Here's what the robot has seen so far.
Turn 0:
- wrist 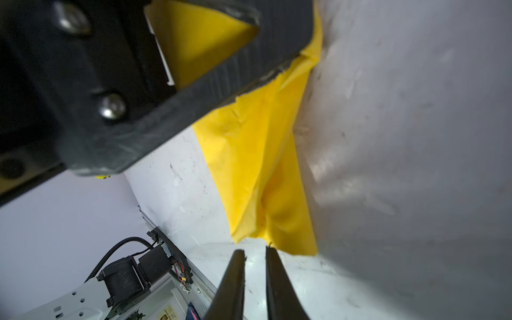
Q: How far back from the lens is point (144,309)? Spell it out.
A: Six hundred forty-four millimetres
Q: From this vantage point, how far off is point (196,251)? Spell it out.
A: Two hundred seventy-four millimetres
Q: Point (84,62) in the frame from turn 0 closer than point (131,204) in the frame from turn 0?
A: Yep
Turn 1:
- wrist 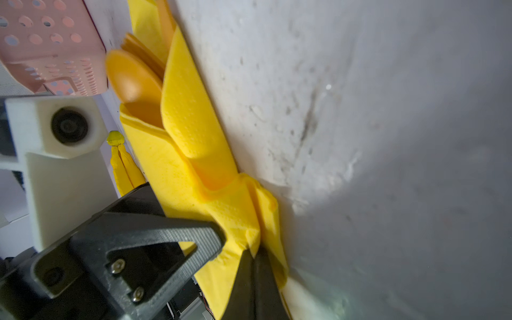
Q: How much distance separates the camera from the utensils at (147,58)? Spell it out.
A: Eighty-eight millimetres
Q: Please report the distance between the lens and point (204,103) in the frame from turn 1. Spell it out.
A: Seventy-six millimetres
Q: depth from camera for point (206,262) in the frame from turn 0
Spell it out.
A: Two hundred fifty-five millimetres
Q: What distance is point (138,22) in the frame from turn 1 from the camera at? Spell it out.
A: Eighty-five millimetres
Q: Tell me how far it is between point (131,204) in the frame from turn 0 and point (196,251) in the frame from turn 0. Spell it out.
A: Five hundred twenty-six millimetres
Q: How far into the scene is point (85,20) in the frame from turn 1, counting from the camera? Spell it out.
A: One hundred ninety-nine millimetres
